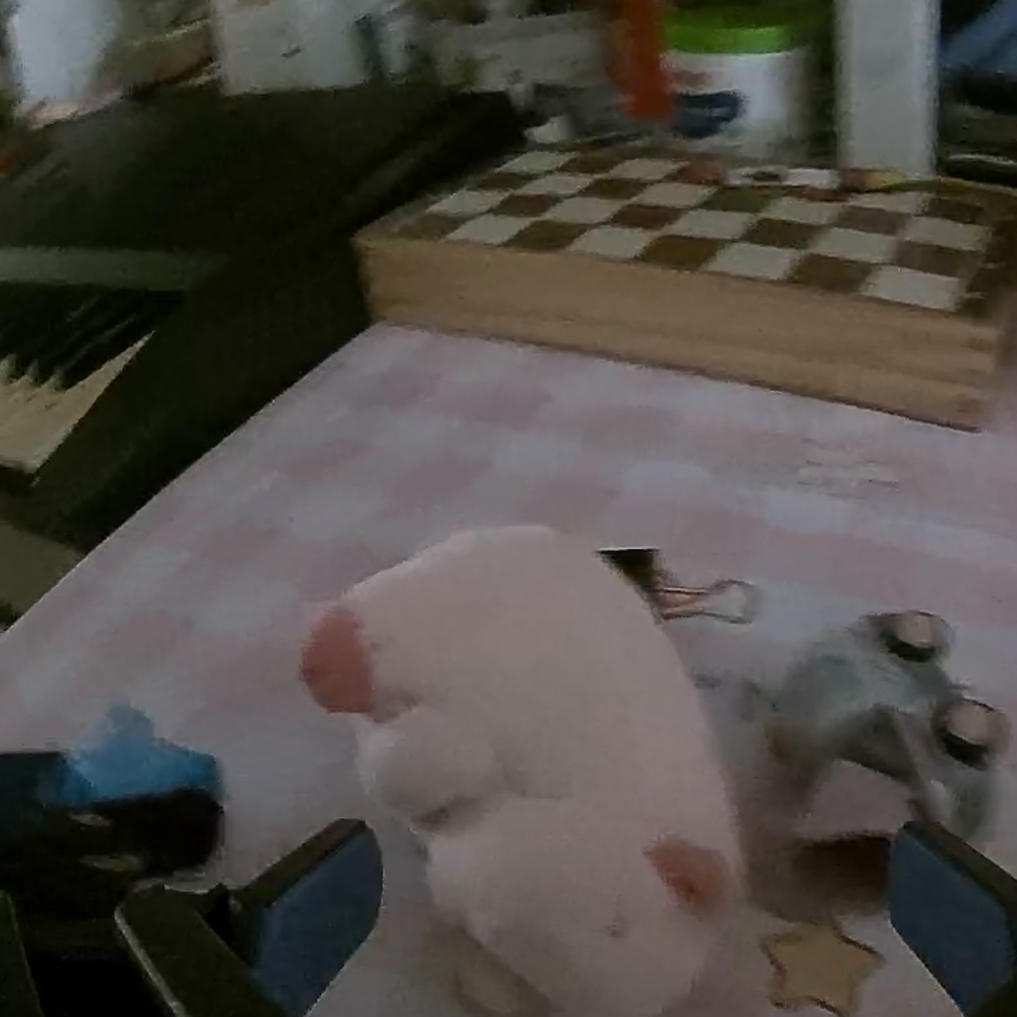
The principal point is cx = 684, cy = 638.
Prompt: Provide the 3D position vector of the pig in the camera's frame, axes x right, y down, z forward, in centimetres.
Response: (-1.4, 3.3, 18.1)

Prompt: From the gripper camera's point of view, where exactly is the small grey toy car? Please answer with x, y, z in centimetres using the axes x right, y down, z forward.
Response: (5.5, 2.9, 20.9)

